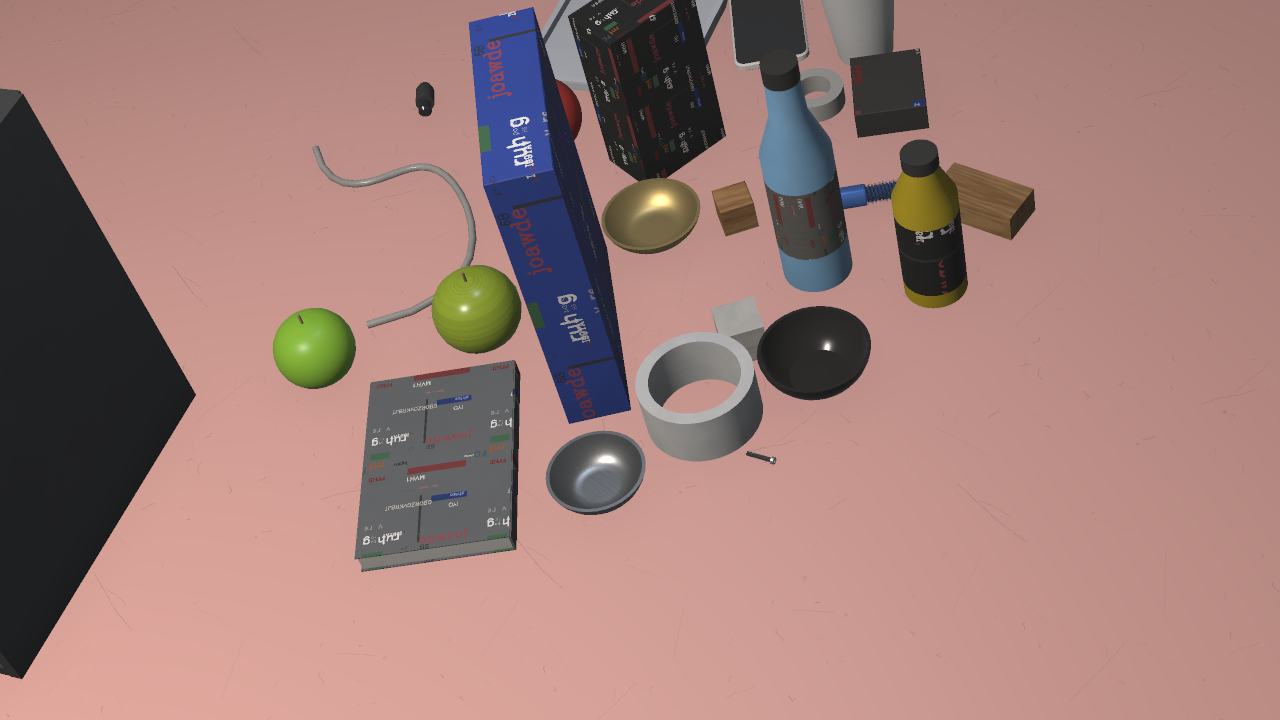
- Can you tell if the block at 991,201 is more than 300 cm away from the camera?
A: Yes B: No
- B: No
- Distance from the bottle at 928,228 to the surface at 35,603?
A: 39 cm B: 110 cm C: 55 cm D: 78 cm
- D: 78 cm
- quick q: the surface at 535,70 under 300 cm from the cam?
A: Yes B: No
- A: Yes
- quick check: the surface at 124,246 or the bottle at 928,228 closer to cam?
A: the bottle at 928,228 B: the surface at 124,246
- A: the bottle at 928,228
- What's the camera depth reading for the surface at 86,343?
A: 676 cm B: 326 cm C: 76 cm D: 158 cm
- D: 158 cm
